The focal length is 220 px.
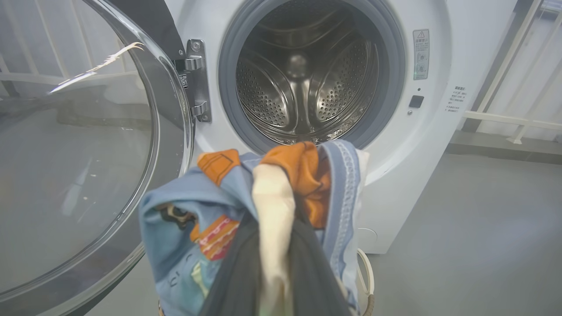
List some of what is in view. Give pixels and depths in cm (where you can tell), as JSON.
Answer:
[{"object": "washing machine door", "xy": [88, 145]}, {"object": "grey seal", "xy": [226, 87], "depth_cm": 36.9}, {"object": "clothes", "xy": [192, 206]}, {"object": "steel drum", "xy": [303, 83]}]

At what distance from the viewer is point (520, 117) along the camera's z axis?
3.982ft

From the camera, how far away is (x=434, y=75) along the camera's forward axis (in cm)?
35.7

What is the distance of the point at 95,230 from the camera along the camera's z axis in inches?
8.92

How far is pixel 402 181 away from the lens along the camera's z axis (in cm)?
45.7

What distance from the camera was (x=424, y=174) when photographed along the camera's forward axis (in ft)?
1.469

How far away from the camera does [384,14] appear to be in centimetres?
31.1

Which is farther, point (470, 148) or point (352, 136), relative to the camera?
point (470, 148)

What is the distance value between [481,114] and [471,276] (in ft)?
3.590

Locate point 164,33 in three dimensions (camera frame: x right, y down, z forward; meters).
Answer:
(-0.139, -0.148, 0.263)

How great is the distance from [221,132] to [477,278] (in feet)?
2.525

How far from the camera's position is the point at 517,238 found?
695 mm

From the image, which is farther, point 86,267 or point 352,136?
point 352,136

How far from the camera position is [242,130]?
42.0 centimetres

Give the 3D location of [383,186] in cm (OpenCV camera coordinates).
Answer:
(22.5, 6.9, 46.7)

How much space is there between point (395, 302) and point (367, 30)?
0.591 m

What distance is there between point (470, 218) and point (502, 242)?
0.113 metres

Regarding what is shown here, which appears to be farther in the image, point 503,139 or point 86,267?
point 503,139
